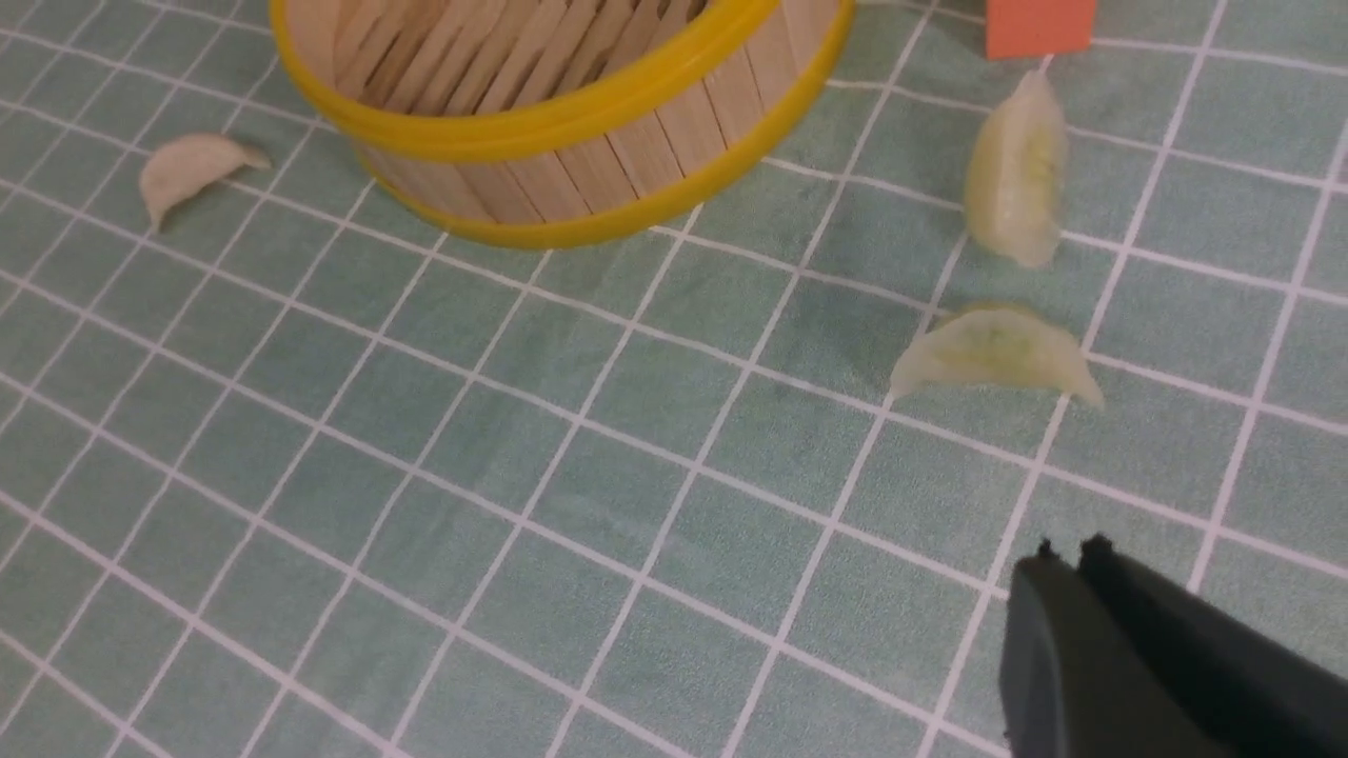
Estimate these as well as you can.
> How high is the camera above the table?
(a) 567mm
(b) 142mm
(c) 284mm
c
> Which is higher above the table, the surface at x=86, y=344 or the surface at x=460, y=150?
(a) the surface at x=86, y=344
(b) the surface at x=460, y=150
b
